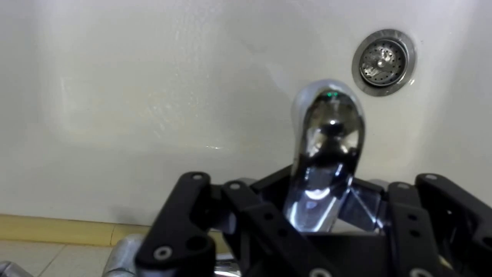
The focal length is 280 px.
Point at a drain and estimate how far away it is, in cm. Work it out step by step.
Pixel: (383, 62)
Opposite edges: (355, 53), (412, 72)
Span in the image = sqrt((412 - 355)**2 + (72 - 53)**2) = 60 px
Physical span ~ 10.8 cm
Distance = focal length * physical span / span in the image = 280 * 10.8 / 60 = 50.4 cm
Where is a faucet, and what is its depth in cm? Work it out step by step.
Pixel: (327, 114)
Opposite edges: (294, 154), (358, 159)
Span in the image = sqrt((358 - 294)**2 + (159 - 154)**2) = 64 px
Physical span ~ 3.0 cm
Distance = focal length * physical span / span in the image = 280 * 3.0 / 64 = 13.1 cm
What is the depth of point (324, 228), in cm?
14.6
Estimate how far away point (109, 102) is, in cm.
46.5
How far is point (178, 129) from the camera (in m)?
0.488
